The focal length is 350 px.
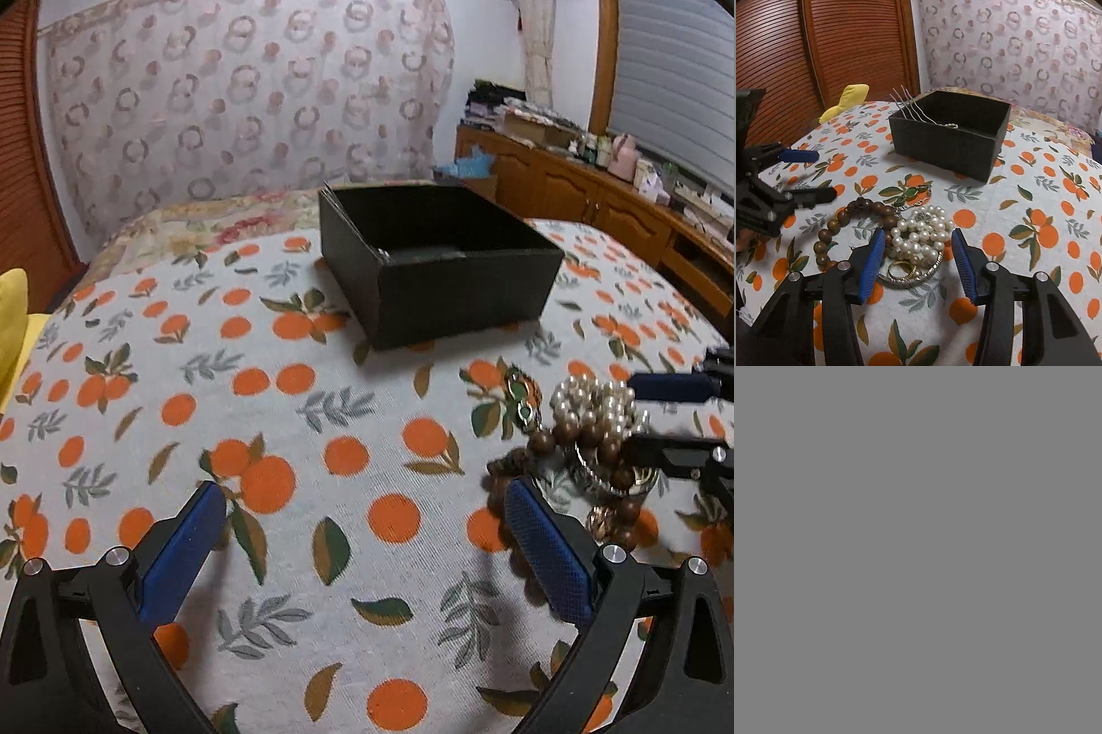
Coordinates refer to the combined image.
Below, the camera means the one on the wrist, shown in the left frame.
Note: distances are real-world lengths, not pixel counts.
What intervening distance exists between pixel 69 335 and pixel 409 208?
0.301 meters

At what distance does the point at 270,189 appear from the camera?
5.867ft

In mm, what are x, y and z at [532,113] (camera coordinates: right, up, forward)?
(822, 1280, 1246)

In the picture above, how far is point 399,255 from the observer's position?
0.900ft

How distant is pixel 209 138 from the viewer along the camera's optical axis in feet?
4.731

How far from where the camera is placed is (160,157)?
1.391m

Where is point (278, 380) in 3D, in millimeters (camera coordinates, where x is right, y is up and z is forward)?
(-46, -7, 178)

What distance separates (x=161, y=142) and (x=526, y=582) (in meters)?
2.141

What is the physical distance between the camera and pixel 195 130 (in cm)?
137.8

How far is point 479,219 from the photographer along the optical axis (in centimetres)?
25.7

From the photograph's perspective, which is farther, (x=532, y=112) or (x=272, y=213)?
(x=532, y=112)

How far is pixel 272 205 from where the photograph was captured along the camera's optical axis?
113.2 centimetres

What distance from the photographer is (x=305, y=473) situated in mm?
141

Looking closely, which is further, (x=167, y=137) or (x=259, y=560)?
(x=167, y=137)

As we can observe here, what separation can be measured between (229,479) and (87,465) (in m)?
0.086

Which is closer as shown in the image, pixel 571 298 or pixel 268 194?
pixel 571 298

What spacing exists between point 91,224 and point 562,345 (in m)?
2.303
